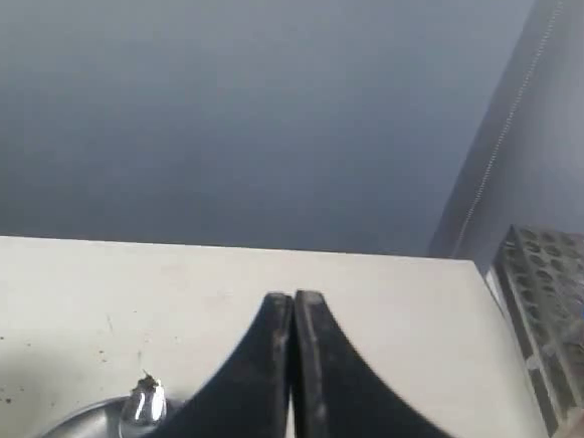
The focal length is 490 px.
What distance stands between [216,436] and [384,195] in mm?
989

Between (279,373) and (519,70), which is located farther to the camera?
(519,70)

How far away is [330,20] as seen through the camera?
791 millimetres

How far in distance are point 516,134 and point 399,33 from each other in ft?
1.025

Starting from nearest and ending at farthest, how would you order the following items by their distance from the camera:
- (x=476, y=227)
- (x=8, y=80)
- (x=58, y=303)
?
(x=58, y=303)
(x=8, y=80)
(x=476, y=227)

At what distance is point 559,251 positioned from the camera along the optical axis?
641 millimetres

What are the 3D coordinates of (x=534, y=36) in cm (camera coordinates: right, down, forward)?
(42.4, -32.0, 85.8)

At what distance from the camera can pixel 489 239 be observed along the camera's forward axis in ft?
3.332

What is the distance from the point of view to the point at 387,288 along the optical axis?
0.678 metres

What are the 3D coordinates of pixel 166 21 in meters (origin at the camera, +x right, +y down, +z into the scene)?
(-0.195, -0.307, 0.762)

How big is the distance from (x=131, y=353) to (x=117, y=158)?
0.453m

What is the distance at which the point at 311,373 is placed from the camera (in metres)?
0.083

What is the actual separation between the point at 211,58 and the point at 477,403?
24.60 inches

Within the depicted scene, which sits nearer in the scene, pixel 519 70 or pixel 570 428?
pixel 570 428

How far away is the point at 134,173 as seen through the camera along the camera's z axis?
0.914 meters

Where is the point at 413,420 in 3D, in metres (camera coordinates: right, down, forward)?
(0.016, 0.027, 0.069)

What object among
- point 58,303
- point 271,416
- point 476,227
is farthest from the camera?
point 476,227

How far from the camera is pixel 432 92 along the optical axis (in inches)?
35.41

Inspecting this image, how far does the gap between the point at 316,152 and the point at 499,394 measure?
0.527 m

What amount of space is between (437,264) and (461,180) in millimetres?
364

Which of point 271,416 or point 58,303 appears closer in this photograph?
point 271,416

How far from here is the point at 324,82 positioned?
2.807 feet

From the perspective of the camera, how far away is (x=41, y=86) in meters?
0.798
